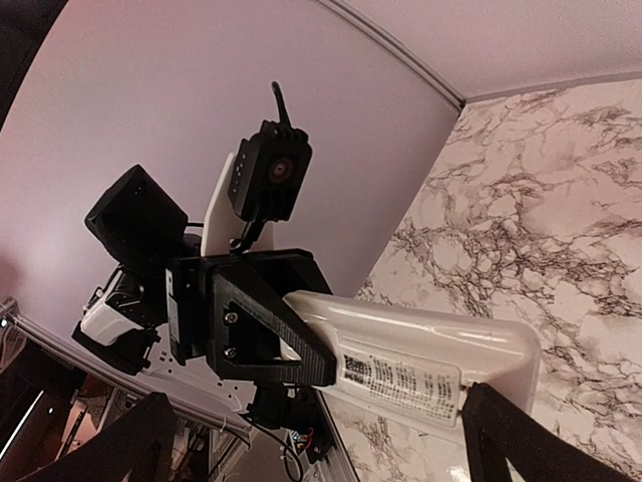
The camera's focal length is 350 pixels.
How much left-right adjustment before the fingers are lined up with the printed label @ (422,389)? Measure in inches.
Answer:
1.4 in to the right
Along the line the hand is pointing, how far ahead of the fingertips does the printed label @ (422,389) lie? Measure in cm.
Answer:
About 1.3 cm
